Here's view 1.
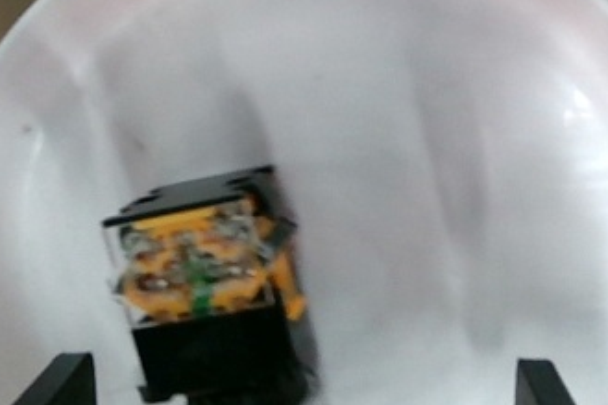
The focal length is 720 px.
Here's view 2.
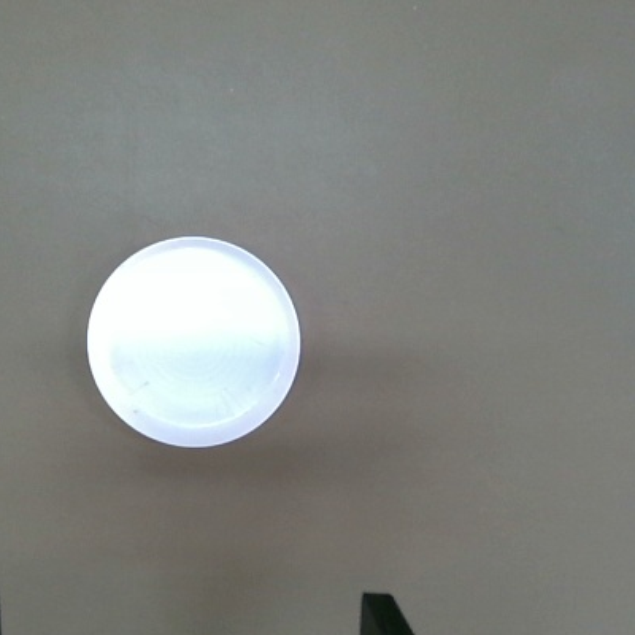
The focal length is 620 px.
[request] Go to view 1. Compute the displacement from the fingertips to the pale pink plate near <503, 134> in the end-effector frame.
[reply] right: 0.043 m, up: 0.056 m, forward: 0.003 m
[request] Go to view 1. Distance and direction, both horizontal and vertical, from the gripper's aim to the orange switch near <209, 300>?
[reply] left: 0.021 m, up: 0.021 m
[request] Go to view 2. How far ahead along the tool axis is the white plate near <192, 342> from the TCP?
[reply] around 0.392 m
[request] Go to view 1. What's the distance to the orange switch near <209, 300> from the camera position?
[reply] around 0.153 m
